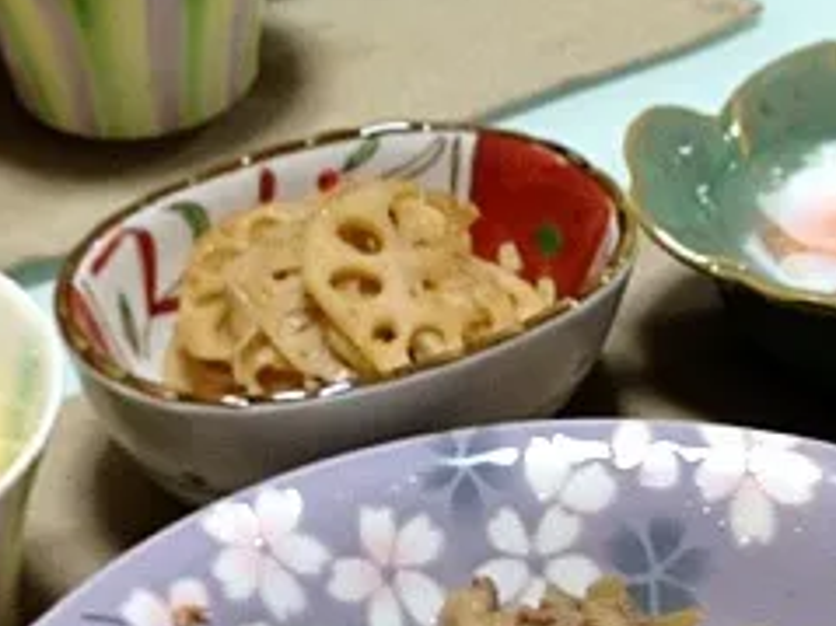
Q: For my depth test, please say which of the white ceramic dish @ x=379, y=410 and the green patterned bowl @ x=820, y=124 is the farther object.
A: the green patterned bowl
